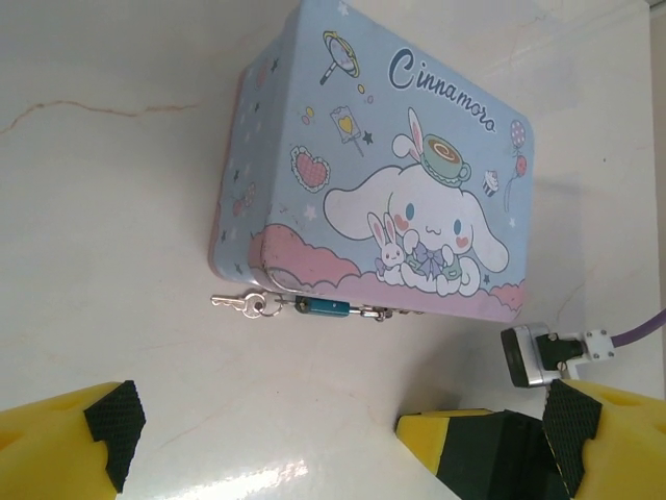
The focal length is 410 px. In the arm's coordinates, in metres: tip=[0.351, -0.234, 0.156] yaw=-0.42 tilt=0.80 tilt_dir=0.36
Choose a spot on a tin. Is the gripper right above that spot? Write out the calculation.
Tin: at (416, 135)
Where the gripper would land: (179, 338)
Gap right in the picture ≈ 0.087 m
Gap up in the picture ≈ 0.096 m
Picture right, in the arm's axes = (cos(yaw), sin(yaw)) = (cos(-0.42), sin(-0.42)) = (0.913, -0.408)
Picture up, in the arm's axes = (-sin(yaw), cos(yaw)) = (0.408, 0.913)
Move = gap right * picture right + gap up * picture up = 0.087 * (0.913, -0.408) + 0.096 * (0.408, 0.913) = (0.119, 0.052) m
Target = tip + move = (0.351, -0.234) + (0.119, 0.052) = (0.470, -0.182) m
Length of the move = sqrt(0.119^2 + 0.052^2) = 0.130 m
Lined up (within 0.02 m)? 0.130 >= 0.02, so no
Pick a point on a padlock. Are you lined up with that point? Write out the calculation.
Padlock: at (321, 306)
Where the gripper would land: (179, 338)
Gap right in the picture ≈ 0.072 m
Gap up in the picture ≈ 0.013 m
Picture right, in the arm's axes = (cos(yaw), sin(yaw)) = (cos(-0.42), sin(-0.42)) = (0.913, -0.408)
Picture up, in the arm's axes = (-sin(yaw), cos(yaw)) = (0.408, 0.913)
Move = gap right * picture right + gap up * picture up = 0.072 * (0.913, -0.408) + 0.013 * (0.408, 0.913) = (0.071, -0.018) m
Target = tip + move = (0.351, -0.234) + (0.071, -0.018) = (0.422, -0.252) m
Length of the move = sqrt(0.071^2 + (-0.018)^2) = 0.073 m
Lined up (within 0.02 m)? 0.073 >= 0.02, so no
